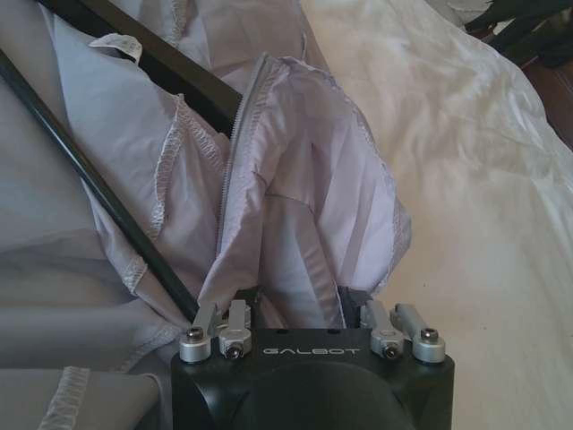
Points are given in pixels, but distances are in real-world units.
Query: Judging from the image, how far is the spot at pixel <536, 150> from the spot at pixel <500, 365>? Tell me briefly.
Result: Roughly 71.7 centimeters.
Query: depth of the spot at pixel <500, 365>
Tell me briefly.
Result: Its depth is about 30.4 centimeters.
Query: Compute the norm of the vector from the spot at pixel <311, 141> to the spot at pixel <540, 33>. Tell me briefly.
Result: It comes to 281.4 centimeters.
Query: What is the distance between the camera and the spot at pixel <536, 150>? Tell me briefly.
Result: I'd estimate 81.9 centimeters.
